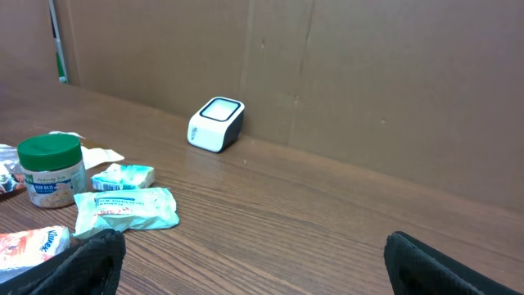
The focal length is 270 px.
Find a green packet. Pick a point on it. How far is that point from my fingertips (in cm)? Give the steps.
Where the fingertips would meet: at (259, 243), depth ≈ 9.5 cm
Green packet: at (137, 209), depth ≈ 34.0 cm
Forward = object depth - fingertip depth = 34.0 - 9.5 = 24.5 cm
Right of the fingertips ≈ -15.7 cm
Down from the fingertips ≈ 4.6 cm
Straight-line distance = √(forward² + right² + down²) = √(24.5² + (-15.7)² + 4.6²) = 29.5 cm
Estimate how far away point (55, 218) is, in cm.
34.2
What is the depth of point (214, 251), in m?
0.326
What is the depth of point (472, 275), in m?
0.064
